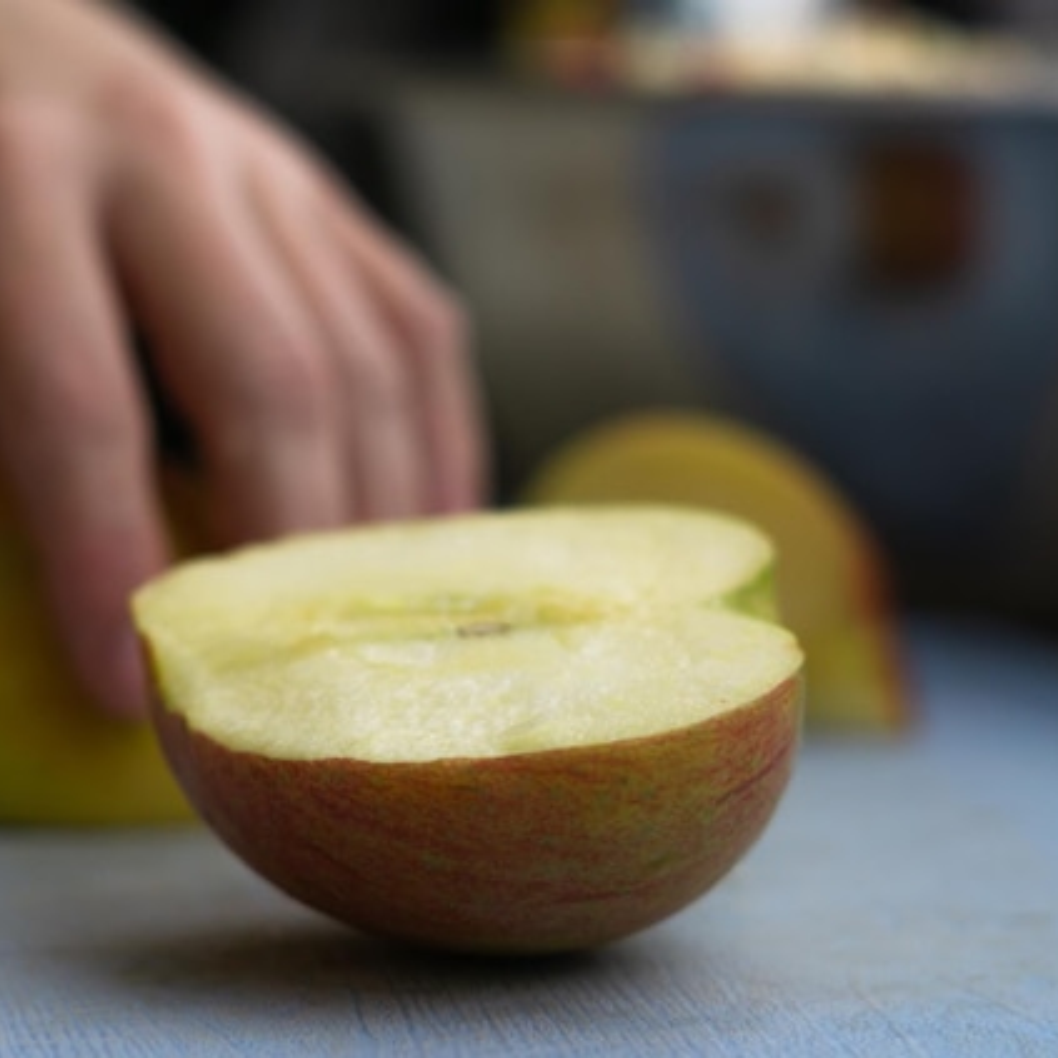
**i need the depth for the yellow apple piece at (x=483, y=719)
(Unit: inches)**
14.1

**what is distance of the point at (x=191, y=183) to the camera
(Unit: inches)**
18.7

**hey which is further back, the point at (x=51, y=98) or the point at (x=466, y=581)**
point at (x=51, y=98)

**Find the distance between the point at (x=466, y=581) and the point at (x=191, y=183). (Unit: inches)**
4.2

